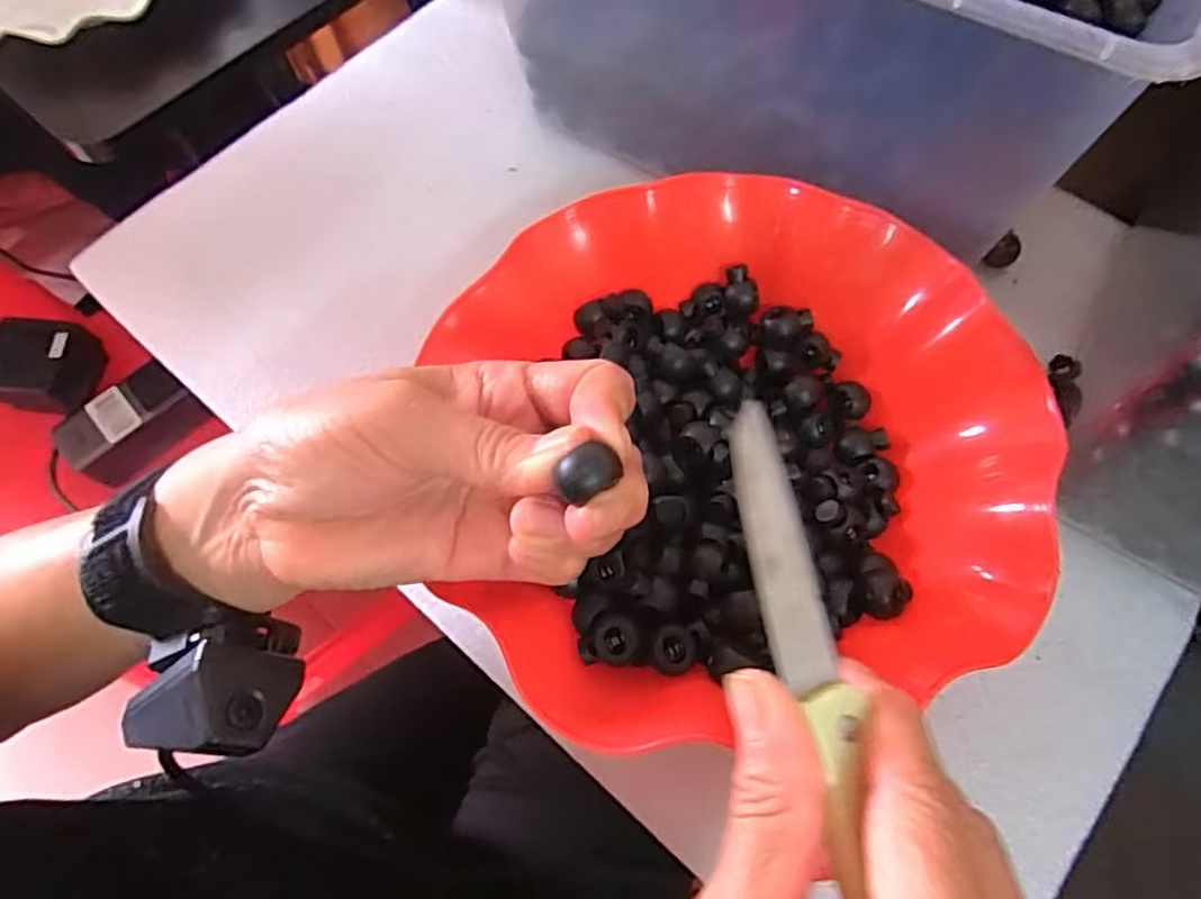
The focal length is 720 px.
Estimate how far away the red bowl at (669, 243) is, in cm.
28.1
